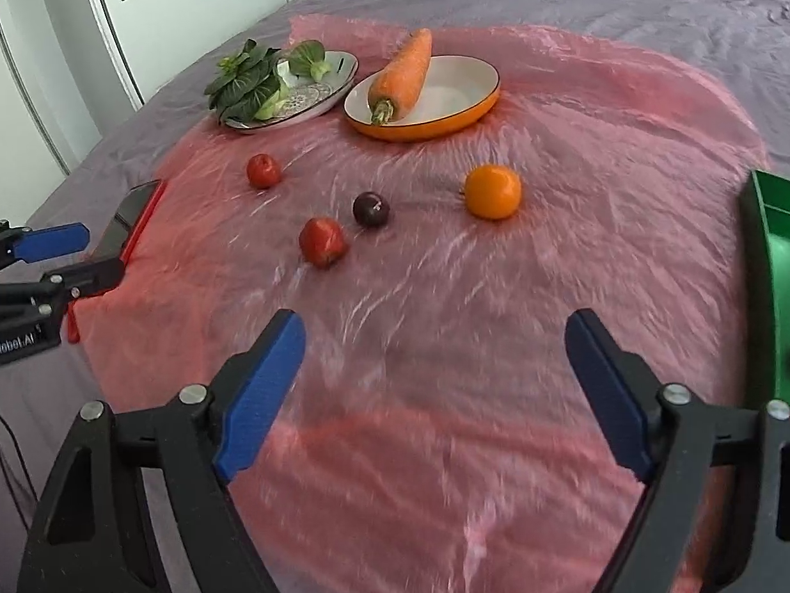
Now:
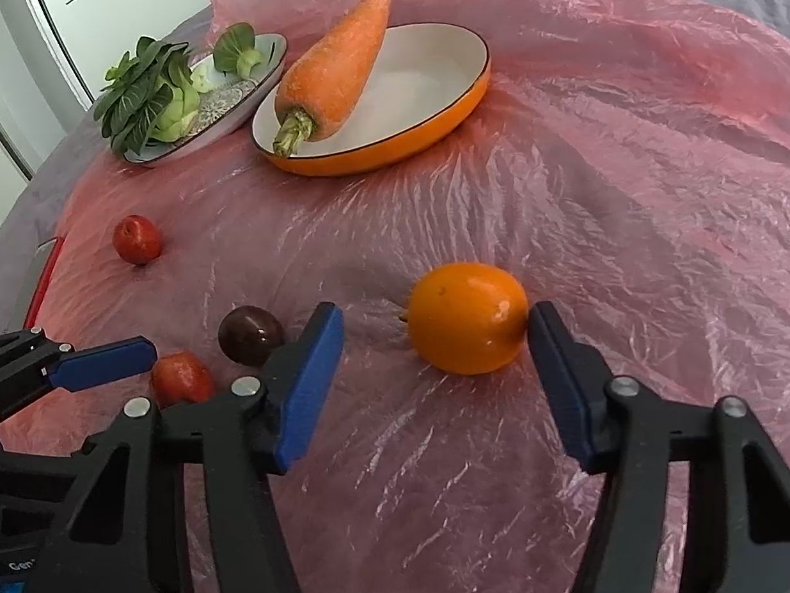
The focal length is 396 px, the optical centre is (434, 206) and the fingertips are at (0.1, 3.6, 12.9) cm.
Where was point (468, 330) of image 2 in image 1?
[491, 194]
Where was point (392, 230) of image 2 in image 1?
[449, 162]
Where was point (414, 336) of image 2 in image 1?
[464, 200]
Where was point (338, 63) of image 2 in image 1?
[409, 74]
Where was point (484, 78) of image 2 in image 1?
[497, 91]
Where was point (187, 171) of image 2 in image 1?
[295, 134]
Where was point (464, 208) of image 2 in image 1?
[487, 152]
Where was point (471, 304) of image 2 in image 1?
[493, 181]
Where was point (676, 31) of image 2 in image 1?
[615, 66]
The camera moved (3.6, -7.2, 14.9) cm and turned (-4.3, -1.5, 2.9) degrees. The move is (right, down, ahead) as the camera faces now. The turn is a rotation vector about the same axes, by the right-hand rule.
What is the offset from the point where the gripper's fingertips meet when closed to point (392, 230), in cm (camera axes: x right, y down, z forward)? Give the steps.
Same point in image 1: (449, 162)
Lens distortion: small
With the camera's turn undone = (449, 162) rotated by (4.3, 1.5, -2.9) degrees = (457, 131)
Disparity in y = 131 - 230 = -99 px
Pixels from centre = 131 - 206 = -75 px
Depth = (focal length * move down - pixels from centre * move ahead) / disparity = (396 * (-7.2) - (-75) * 14.9) / (-99) = (-2851.2 - (-1117.5)) / (-99) = -1733.7 / (-99) = 17.5 cm
Right of the camera = (x - centre x) * depth / focal length = (392 - 434) * 17.5 / 396 = -1.9 cm
Down from the camera = (y - centre y) * depth / focal length = (230 - 206) * 17.5 / 396 = 1.1 cm
Offset = (right, down, depth) - fingertips = (-1.9, 1.1, 17.5) - (0.1, 3.6, 12.9) = (-2.0, -2.5, 4.6) cm
Between the fingers? no
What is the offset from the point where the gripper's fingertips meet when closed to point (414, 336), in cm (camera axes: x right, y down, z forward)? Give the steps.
Same point in image 1: (464, 200)
Lens distortion: small
With the camera's turn undone = (464, 200) rotated by (4.3, 1.5, -2.9) degrees = (473, 168)
Disparity in y = 168 - 336 = -168 px
Pixels from centre = 168 - 206 = -38 px
Depth = (focal length * move down - pixels from centre * move ahead) / disparity = (396 * (-7.2) - (-38) * 14.9) / (-168) = (-2851.2 - (-566.2)) / (-168) = -2285 / (-168) = 13.6 cm
Right of the camera = (x - centre x) * depth / focal length = (414 - 434) * 13.6 / 396 = -0.7 cm
Down from the camera = (y - centre y) * depth / focal length = (336 - 206) * 13.6 / 396 = 4.5 cm
Offset = (right, down, depth) - fingertips = (-0.7, 4.5, 13.6) - (0.1, 3.6, 12.9) = (-0.8, 0.9, 0.7) cm
Between the fingers? maybe
